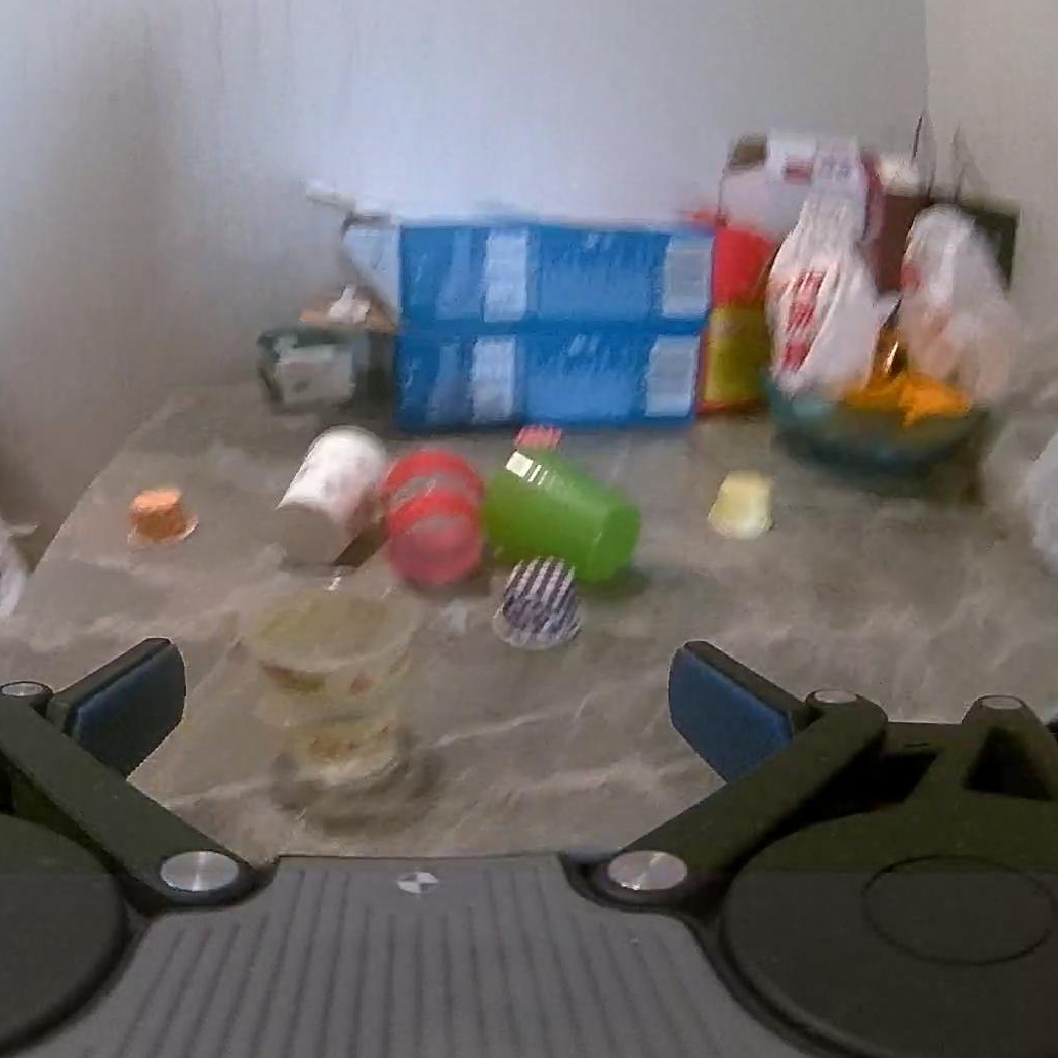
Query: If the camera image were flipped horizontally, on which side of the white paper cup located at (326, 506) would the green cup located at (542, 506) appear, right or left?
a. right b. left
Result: b. left
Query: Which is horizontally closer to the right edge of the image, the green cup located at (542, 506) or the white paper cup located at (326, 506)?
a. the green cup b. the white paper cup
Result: a. the green cup
